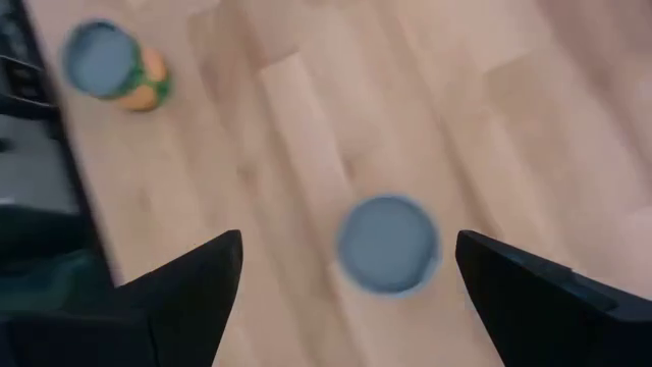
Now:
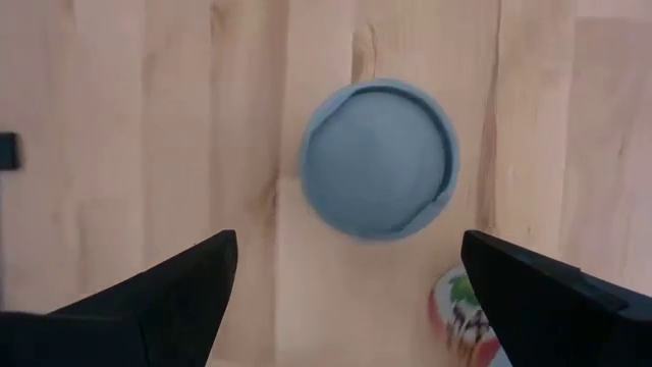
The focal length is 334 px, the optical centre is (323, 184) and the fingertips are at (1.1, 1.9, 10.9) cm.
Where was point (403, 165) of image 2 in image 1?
[406, 238]
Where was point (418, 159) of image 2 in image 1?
[413, 232]
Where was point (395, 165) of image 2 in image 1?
[400, 241]
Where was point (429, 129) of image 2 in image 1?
[412, 215]
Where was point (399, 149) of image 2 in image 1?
[399, 231]
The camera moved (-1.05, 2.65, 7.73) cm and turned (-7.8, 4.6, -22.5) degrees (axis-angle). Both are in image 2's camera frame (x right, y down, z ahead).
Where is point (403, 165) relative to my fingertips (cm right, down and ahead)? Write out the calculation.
In image 1: (406, 238)
Lens distortion: small
Corrected for the turn = (406, 238) rotated by (7.8, -4.6, 22.5) degrees = (360, 214)
Parallax in y = 214 − 165 = 49 px
Pixels from centre = 214 − 184 = 30 px
Depth = (focal length × move down − pixels from centre × move ahead) ÷ parallax = (334 × 2.65 − 30 × 7.73) ÷ 49 = (885.1 − 231.9) ÷ 49 = 653.2 ÷ 49 = 13.3 cm
Right of the camera = (x − centre x) × depth ÷ focal length = (403 − 323) × 13.3 ÷ 334 = 3.2 cm
Down from the camera = (y − centre y) × depth ÷ focal length = (165 − 184) × 13.3 ÷ 334 = -0.8 cm
Offset = (right, down, depth) − fingertips = (3.2, -0.8, 13.3) − (1.1, 1.9, 10.9) = (2.1, -2.7, 2.4) cm
Would the fingertips close on that exact spot? no
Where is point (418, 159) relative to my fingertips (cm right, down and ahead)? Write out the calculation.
In image 1: (413, 232)
Lens distortion: small
Corrected for the turn = (413, 232) rotated by (7.8, -4.6, 22.5) degrees = (369, 212)
Parallax in y = 212 − 159 = 53 px
Pixels from centre = 212 − 184 = 28 px
Depth = (focal length × move down − pixels from centre × move ahead) ÷ parallax = (334 × 2.65 − 28 × 7.73) ÷ 53 = (885.1 − 216.44) ÷ 53 = 668.66 ÷ 53 = 12.6 cm
Right of the camera = (x − centre x) × depth ÷ focal length = (418 − 323) × 12.6 ÷ 334 = 3.6 cm
Down from the camera = (y − centre y) × depth ÷ focal length = (159 − 184) × 12.6 ÷ 334 = -0.9 cm
Offset = (right, down, depth) − fingertips = (3.6, -0.9, 12.6) − (1.1, 1.9, 10.9) = (2.5, -2.8, 1.7) cm
Would the fingertips close on that exact spot? no
